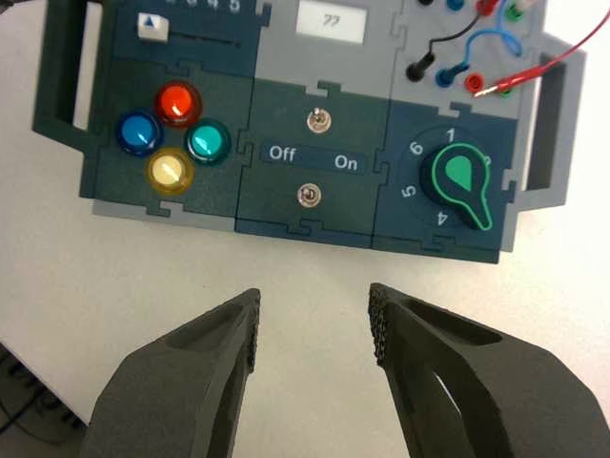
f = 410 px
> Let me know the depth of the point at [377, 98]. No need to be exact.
Around 29 centimetres.
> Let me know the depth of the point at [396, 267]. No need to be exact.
Around 36 centimetres.
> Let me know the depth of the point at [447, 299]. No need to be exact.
Around 36 centimetres.
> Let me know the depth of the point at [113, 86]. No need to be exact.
Around 27 centimetres.
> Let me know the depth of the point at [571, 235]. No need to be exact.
Around 37 centimetres.
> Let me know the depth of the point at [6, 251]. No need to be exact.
Around 33 centimetres.
